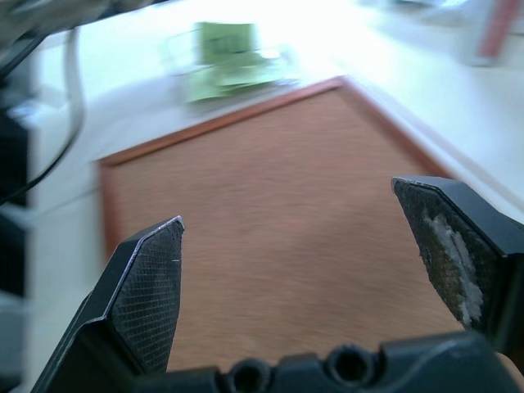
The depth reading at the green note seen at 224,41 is 40 cm.
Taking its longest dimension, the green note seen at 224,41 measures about 7 cm.
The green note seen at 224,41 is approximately 4 cm in width.
